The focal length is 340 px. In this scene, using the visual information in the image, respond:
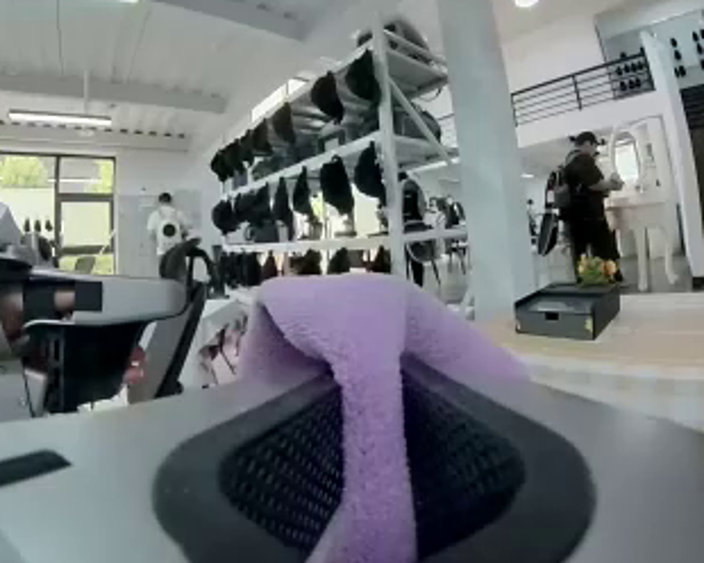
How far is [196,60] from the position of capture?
9.320ft

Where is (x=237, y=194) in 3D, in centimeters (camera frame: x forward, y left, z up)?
(236.9, 83.3, 60.0)

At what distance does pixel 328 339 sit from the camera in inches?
4.12

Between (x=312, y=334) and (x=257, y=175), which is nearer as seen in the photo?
(x=312, y=334)

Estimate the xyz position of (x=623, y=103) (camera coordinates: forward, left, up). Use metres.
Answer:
(4.333, -4.735, 2.856)

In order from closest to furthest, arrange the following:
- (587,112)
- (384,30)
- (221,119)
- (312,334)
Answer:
1. (312,334)
2. (384,30)
3. (221,119)
4. (587,112)

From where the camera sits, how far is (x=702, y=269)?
2.00 meters

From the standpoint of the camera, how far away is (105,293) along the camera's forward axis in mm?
198

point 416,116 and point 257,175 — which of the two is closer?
point 416,116

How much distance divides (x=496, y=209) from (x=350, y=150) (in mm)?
690

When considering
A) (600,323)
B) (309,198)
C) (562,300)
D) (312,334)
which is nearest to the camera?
(312,334)

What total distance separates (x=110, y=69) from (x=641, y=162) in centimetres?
542.8

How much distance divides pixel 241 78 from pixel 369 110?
8.633ft

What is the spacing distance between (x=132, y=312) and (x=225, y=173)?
262.3cm

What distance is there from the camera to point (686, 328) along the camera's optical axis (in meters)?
0.58

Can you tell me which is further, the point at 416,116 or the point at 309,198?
the point at 309,198

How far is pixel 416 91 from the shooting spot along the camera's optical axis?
1731mm

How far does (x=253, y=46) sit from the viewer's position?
2698mm

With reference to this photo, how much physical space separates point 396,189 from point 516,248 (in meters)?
0.63

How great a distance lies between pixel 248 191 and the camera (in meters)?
2.18

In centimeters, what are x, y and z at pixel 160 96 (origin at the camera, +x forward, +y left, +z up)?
(338.5, 231.7, 203.1)

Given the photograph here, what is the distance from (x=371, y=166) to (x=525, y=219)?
0.82 m

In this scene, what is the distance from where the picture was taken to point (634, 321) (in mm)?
717
